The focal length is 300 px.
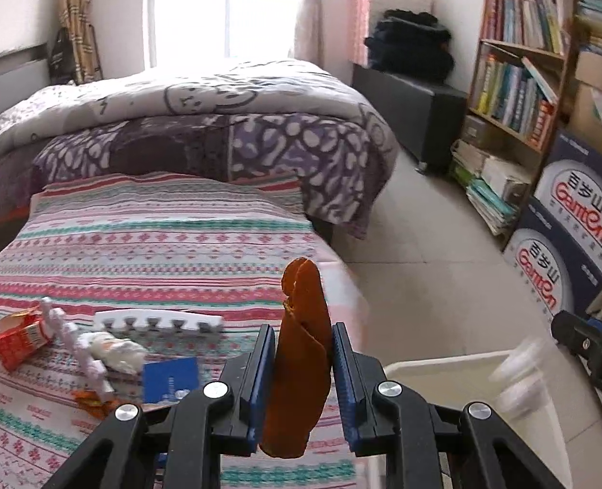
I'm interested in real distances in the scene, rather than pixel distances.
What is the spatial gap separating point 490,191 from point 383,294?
0.575 meters

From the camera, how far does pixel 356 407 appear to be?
0.070 meters

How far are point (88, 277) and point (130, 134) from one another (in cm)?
35.4

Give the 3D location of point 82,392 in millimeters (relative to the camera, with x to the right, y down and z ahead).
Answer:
(-193, 126, 184)

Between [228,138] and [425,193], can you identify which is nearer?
[228,138]

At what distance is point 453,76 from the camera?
1420 mm

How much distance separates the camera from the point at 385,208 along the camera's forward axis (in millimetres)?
992

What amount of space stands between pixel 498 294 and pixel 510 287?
2.56 inches

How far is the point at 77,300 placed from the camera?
28.9 cm

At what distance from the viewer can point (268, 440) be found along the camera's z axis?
102 millimetres

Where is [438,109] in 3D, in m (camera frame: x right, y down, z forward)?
(0.551, -0.555, 1.021)

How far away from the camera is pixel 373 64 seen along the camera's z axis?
1.554m

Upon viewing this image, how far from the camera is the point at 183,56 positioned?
2093 millimetres

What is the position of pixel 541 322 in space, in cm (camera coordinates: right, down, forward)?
(67.5, 20.7, 61.0)

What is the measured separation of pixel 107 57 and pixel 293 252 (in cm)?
289.2

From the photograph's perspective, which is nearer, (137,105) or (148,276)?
(148,276)

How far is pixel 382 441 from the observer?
0.201ft

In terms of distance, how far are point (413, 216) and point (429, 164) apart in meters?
0.395

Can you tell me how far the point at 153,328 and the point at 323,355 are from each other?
9.09 inches

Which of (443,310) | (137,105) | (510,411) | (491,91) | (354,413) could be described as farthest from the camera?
(491,91)

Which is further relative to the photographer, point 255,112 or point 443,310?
point 443,310

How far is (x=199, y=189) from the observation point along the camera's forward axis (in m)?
0.491

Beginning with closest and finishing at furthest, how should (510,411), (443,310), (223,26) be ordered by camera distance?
(510,411)
(443,310)
(223,26)
